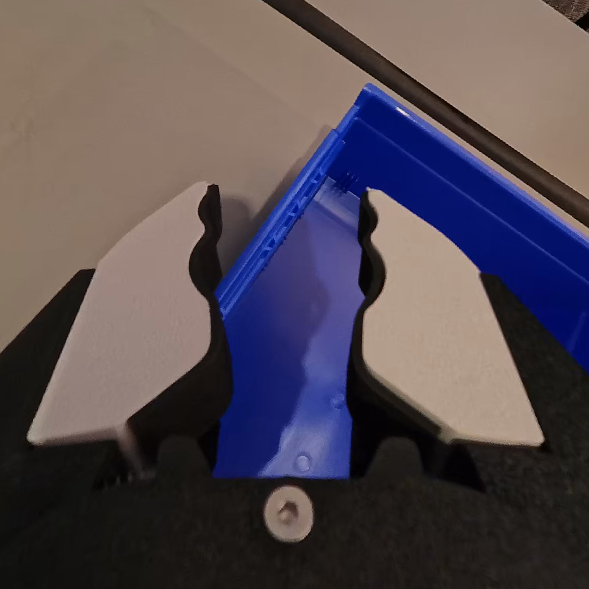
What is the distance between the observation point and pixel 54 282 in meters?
0.269

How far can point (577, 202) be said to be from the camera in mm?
347

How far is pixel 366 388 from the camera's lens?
74mm

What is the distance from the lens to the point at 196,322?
80 mm

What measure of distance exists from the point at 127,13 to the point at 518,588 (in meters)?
0.369

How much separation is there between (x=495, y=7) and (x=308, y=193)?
0.288 metres

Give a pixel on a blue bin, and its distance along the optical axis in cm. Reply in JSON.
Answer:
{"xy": [495, 211], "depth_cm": 24.1}

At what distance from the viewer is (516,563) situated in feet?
0.168

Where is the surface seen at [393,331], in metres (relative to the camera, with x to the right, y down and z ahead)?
(0.018, 0.006, 0.080)

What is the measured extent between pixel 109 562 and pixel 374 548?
2.9 centimetres

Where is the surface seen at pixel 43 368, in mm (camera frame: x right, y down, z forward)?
(-42, 11, 72)

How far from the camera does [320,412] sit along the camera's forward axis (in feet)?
0.969

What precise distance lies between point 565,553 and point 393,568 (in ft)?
0.064

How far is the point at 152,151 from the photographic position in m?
0.283

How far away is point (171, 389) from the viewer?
7.0 centimetres
